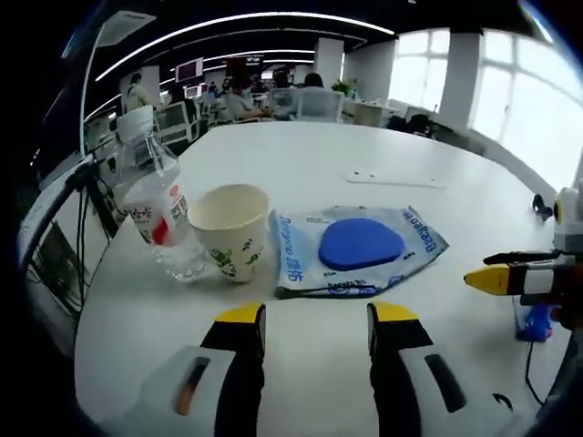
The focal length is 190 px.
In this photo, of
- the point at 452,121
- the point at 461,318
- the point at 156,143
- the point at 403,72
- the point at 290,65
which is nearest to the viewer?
the point at 156,143

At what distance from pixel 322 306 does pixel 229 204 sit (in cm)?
13.4

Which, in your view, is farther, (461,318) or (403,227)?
(403,227)

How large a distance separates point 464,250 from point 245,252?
0.317 m

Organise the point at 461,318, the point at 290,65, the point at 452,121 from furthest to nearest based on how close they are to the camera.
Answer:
the point at 290,65, the point at 452,121, the point at 461,318

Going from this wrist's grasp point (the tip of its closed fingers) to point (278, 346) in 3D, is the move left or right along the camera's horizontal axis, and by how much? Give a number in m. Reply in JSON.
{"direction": "left", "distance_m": 0.025}

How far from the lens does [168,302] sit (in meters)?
0.154

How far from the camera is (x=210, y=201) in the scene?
0.544 feet

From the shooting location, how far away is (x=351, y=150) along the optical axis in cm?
51.5

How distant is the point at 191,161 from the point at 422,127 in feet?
8.478

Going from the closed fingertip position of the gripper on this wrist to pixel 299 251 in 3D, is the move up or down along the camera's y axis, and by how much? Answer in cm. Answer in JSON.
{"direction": "up", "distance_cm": 2.1}

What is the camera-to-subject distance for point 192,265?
16.7 centimetres

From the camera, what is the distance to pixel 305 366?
129mm

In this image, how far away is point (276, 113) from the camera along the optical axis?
196.3 cm

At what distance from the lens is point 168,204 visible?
120mm

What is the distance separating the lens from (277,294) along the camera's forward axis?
0.181 m

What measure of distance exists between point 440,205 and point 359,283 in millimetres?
285

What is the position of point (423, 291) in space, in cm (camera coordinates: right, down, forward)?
(13.0, 7.7, 18.7)

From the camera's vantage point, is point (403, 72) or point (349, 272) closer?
point (349, 272)

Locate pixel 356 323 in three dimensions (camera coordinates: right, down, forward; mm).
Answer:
(43, 93, 162)

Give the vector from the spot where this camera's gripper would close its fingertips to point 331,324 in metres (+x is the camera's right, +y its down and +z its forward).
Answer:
(0.021, 0.041, 0.037)

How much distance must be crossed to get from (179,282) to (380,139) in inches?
29.65

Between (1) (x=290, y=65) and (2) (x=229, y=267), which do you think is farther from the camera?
(1) (x=290, y=65)

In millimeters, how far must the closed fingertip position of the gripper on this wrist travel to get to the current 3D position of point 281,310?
59

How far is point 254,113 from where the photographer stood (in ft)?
5.840

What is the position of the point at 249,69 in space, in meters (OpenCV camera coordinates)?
(-0.948, -2.390, 2.142)

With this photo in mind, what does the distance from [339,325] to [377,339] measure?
0.094 m
